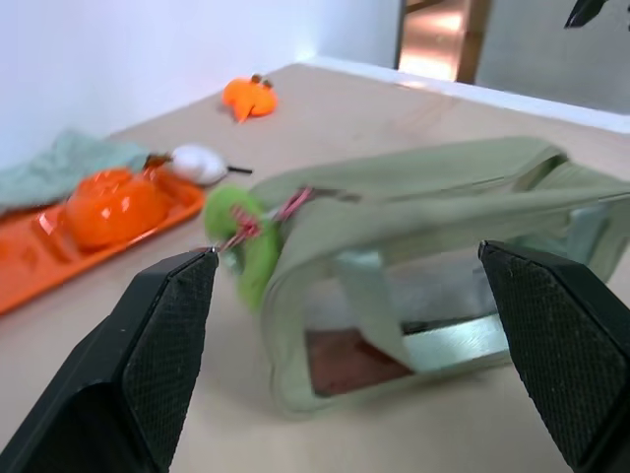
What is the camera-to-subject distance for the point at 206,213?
0.231 meters

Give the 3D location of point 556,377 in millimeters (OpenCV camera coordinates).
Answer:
(44, 26, 72)

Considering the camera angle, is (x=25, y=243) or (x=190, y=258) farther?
(x=25, y=243)

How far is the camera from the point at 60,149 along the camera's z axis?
507mm

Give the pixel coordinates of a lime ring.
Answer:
[247,241]

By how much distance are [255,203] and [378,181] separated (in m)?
0.079

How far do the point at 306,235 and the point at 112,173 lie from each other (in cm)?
31.4

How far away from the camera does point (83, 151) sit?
20.27 inches

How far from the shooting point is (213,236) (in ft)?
0.757

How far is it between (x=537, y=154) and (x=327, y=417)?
23.1 centimetres

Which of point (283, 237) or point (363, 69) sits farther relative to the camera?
point (363, 69)

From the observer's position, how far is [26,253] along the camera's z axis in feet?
1.268

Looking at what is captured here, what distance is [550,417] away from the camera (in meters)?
0.073

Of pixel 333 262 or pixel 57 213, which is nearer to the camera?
pixel 333 262

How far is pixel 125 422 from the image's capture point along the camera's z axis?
0.059 m

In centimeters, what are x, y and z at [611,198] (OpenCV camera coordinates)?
(17.5, -2.3, 23.2)

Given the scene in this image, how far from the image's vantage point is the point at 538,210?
22.3 centimetres

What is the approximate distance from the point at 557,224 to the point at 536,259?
7.15 inches
